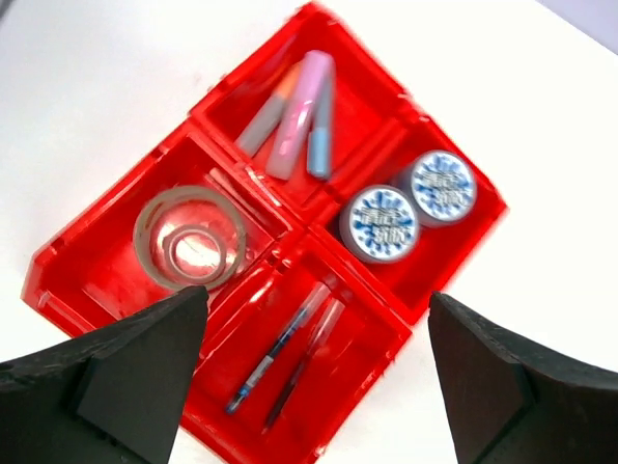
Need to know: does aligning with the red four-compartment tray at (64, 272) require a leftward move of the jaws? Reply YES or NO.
YES

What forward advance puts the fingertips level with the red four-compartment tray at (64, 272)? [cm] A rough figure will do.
Still 9 cm.

